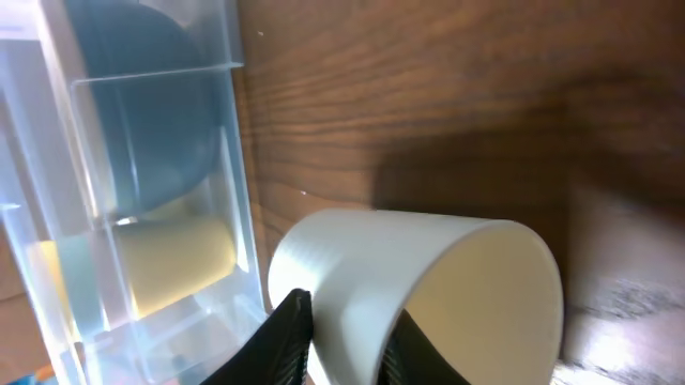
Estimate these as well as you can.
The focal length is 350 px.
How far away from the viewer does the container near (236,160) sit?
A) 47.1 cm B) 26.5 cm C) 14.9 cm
B)

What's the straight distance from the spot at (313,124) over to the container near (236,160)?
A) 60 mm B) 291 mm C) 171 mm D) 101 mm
D)

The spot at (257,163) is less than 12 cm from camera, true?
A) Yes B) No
B)

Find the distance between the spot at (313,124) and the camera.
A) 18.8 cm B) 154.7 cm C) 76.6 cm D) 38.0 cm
A)

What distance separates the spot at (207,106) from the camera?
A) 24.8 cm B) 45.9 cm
A)

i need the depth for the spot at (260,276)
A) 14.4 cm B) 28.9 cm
B)

